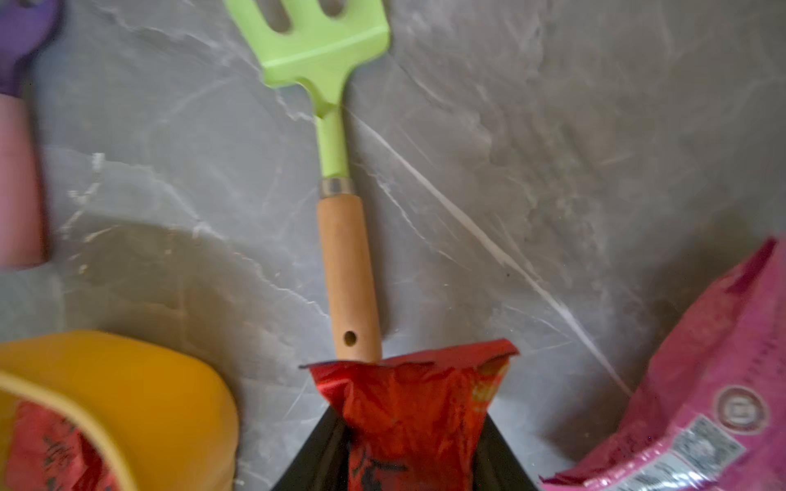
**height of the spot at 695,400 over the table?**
3.9 cm

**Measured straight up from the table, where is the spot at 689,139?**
0.0 cm

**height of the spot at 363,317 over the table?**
2.1 cm

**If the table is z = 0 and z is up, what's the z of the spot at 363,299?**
2.0 cm

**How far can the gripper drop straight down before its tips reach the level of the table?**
5.7 cm

